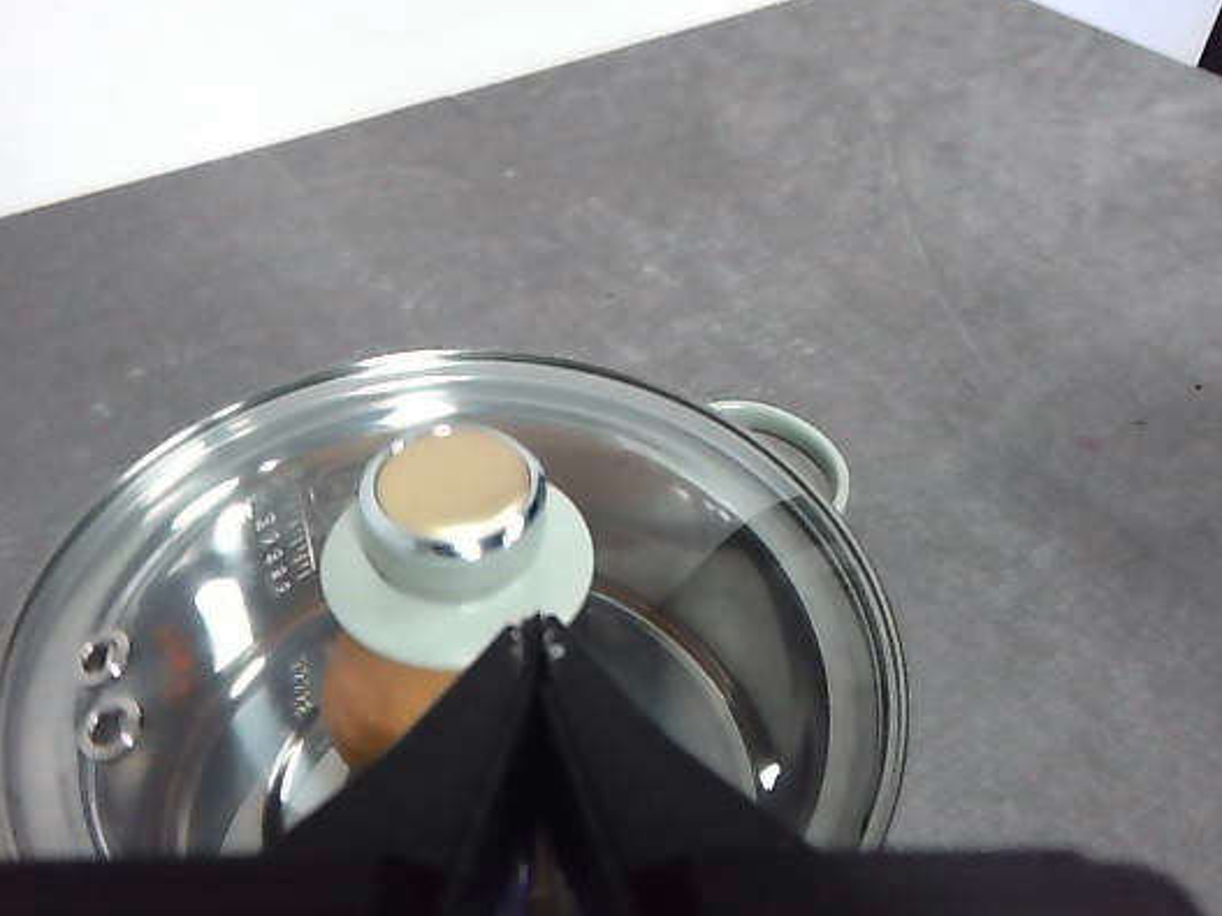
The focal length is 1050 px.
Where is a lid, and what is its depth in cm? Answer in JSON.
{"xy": [154, 722], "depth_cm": 30.6}
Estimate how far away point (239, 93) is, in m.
0.735
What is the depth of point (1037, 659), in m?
0.444
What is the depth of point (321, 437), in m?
0.356
